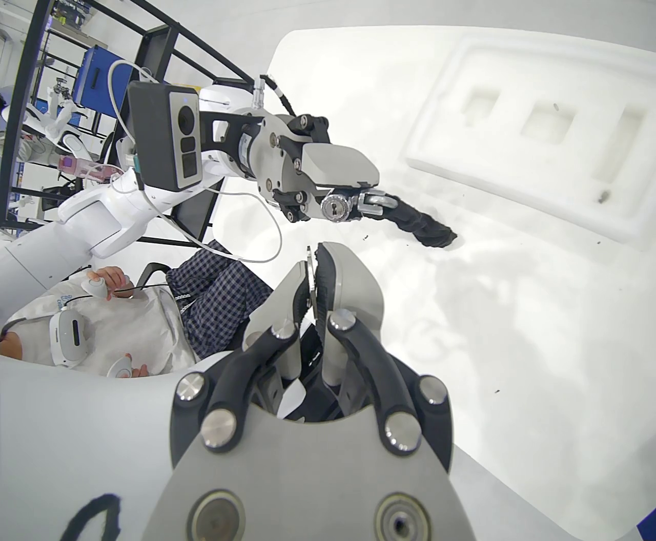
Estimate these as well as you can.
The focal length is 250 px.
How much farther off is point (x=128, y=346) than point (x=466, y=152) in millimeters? 407 millimeters
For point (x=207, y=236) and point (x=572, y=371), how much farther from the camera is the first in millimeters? 878 millimeters
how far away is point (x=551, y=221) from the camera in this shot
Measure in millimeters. 300 millimeters
